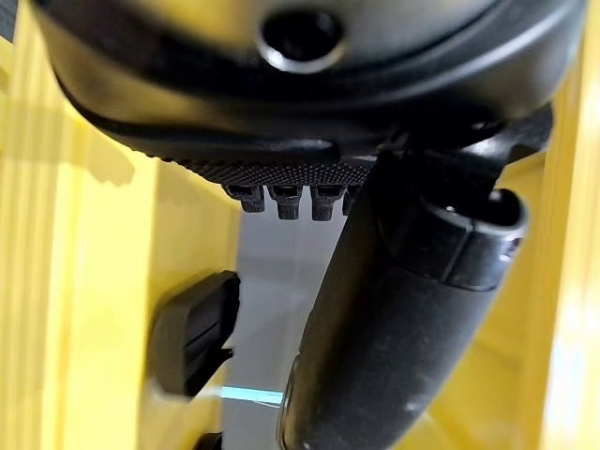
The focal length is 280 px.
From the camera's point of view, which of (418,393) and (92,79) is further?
(418,393)

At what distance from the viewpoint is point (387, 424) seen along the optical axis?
0.09 meters

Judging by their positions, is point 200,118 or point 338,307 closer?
point 200,118

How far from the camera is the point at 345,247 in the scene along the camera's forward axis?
3.07 inches

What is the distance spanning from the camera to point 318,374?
3.79 inches

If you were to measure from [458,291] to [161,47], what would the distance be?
8.0cm

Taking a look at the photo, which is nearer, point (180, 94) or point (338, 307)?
point (180, 94)

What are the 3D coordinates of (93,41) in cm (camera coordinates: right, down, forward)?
(-4.0, -3.6, 5.1)

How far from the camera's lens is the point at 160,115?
0.06 m

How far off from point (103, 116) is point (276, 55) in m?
0.05

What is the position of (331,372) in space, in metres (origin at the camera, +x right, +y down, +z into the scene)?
(0.006, 0.043, 0.091)

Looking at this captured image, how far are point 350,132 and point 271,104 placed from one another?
0.057 feet

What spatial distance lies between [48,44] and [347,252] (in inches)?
3.09

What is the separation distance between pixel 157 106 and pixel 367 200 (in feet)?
0.16

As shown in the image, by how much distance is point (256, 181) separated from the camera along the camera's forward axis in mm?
94

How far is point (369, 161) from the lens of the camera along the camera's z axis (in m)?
0.07

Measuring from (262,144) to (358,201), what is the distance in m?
0.03

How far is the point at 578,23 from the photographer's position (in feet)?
0.14

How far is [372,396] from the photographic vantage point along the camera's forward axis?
87 millimetres

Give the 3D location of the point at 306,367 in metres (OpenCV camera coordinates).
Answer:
(-0.003, 0.047, 0.102)

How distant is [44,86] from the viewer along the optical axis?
14.4cm
